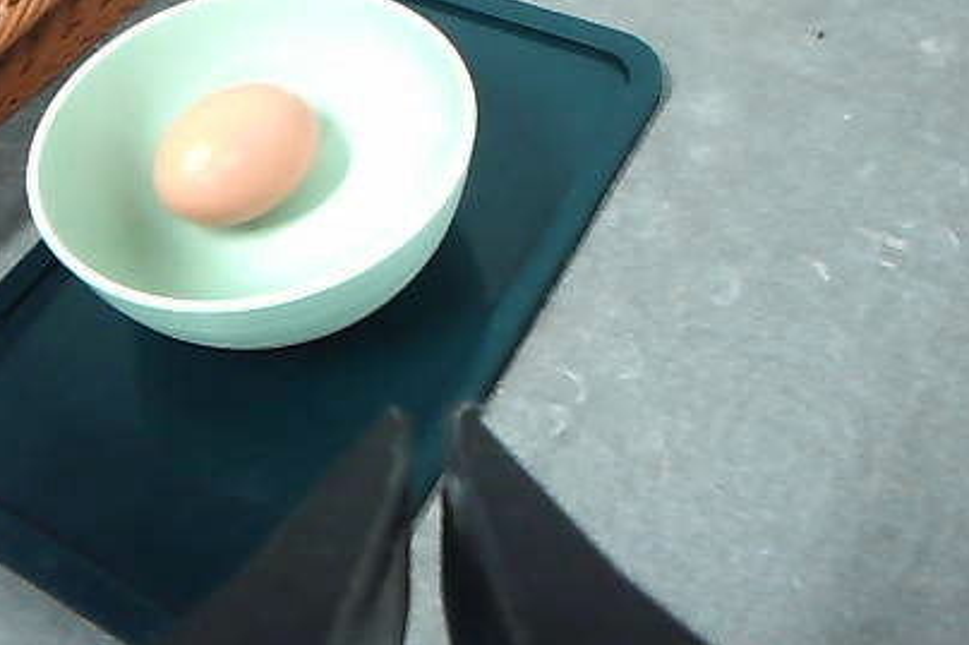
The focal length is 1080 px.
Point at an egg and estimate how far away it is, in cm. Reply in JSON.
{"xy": [236, 154], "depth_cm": 34.5}
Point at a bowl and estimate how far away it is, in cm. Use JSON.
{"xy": [128, 87], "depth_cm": 35.3}
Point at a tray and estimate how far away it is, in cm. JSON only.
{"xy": [111, 459], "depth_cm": 32.1}
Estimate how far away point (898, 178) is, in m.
0.367
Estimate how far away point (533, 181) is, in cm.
37.5
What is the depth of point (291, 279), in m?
0.350
